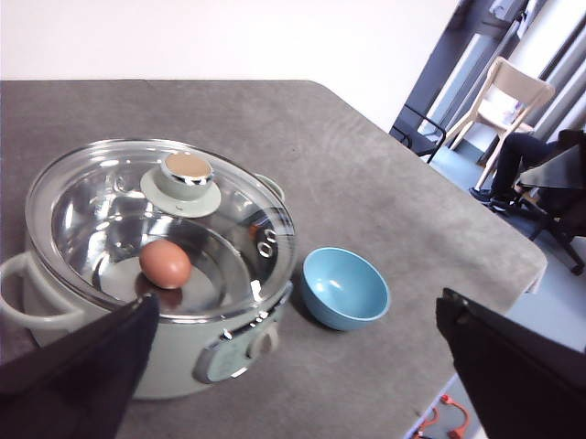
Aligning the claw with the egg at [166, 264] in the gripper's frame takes 5.6 in to the left and 5.1 in down.
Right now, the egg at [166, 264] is 13.6 in from the gripper tips.
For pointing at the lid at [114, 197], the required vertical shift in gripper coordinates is down.
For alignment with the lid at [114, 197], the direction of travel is left.
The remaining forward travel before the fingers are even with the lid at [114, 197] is 11.5 in.
